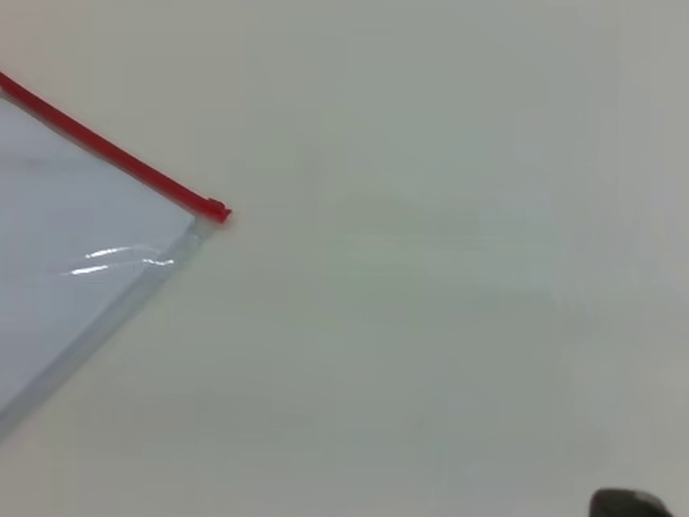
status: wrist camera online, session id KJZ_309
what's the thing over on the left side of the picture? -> it's a clear plastic zip pouch with what looks like white paper inside.
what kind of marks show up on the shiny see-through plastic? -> thin bright streaks of reflected light
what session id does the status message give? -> KJZ_309
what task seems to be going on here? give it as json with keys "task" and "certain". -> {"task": "possibly handling or opening a zip pouch on a table", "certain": false}
Is the surface at (95, 492) further back in the scene than the slider at (213, 211)? Write 1 for yes and 0 for no. -> 0
